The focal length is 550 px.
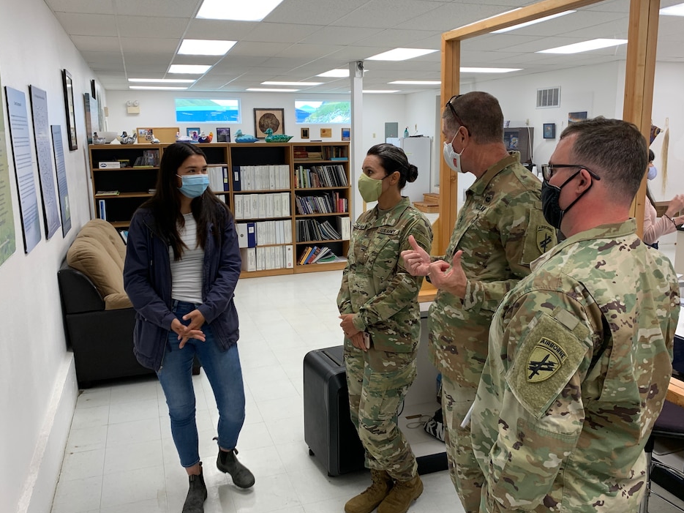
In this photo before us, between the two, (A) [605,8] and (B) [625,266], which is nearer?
(B) [625,266]

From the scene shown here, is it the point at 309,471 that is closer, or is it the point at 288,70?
the point at 309,471

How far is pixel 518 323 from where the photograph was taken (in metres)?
1.12

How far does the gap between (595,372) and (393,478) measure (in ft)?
5.06

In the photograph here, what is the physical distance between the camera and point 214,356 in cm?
237

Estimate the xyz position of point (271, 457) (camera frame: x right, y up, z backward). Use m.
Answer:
(-0.37, -1.04, -2.87)

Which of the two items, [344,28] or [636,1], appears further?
[344,28]

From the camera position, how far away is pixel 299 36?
5.53 metres

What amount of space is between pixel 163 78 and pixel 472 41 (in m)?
7.76

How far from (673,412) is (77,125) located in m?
5.48

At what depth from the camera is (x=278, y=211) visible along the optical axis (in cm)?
674

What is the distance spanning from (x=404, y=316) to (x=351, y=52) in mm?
5225

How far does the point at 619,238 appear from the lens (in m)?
1.12

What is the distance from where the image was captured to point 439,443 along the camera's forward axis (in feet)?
8.98

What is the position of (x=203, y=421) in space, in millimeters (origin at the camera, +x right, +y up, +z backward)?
(-824, -975, -3272)

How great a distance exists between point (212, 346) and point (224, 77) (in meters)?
8.08

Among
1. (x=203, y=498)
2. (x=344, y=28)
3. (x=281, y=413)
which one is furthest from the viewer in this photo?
(x=344, y=28)

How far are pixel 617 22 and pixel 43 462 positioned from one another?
3.02 metres

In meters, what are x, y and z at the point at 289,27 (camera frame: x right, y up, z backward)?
(-0.49, 2.14, -5.08)

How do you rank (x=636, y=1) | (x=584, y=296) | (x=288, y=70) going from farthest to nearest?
(x=288, y=70)
(x=636, y=1)
(x=584, y=296)

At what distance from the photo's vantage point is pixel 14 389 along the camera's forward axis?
212 centimetres

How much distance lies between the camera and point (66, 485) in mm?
2653

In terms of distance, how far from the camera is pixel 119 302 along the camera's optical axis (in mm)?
3615
